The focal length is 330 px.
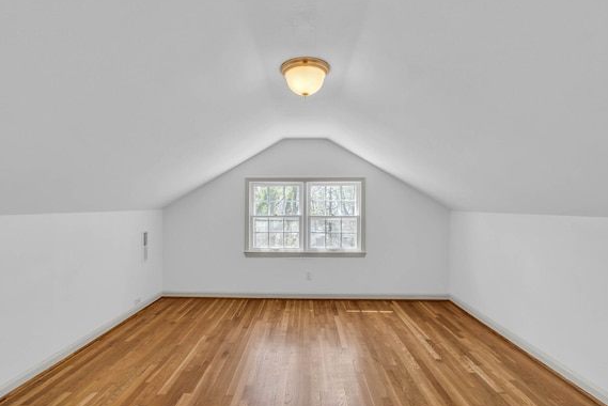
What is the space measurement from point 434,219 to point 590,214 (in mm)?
2617

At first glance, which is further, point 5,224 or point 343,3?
point 5,224

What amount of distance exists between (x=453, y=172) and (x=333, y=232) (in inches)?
91.5

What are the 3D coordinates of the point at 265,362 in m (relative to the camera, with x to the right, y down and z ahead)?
(-0.35, 1.44, 2.98)

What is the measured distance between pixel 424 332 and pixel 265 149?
3.36 metres

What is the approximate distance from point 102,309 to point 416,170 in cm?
394

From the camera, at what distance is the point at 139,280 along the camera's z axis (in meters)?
4.49

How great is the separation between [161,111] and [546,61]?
2204 millimetres

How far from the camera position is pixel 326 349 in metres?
3.25

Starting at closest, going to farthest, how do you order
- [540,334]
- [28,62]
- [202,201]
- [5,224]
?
[28,62] < [5,224] < [540,334] < [202,201]

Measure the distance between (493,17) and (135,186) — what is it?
130 inches

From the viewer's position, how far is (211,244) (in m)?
5.17

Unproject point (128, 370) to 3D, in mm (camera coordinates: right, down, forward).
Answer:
(-1505, 1435, 2823)

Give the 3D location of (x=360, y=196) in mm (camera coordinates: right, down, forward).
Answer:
(882, -108, 5198)

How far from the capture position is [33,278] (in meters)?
2.69

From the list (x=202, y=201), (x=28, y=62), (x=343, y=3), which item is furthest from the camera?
(x=202, y=201)

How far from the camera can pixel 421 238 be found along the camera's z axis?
202 inches

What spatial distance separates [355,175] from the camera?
5.19m

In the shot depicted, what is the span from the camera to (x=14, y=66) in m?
1.30

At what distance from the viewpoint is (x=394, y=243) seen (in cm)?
514

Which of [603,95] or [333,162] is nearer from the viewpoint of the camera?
[603,95]

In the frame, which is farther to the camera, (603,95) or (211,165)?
(211,165)

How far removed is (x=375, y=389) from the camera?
255cm
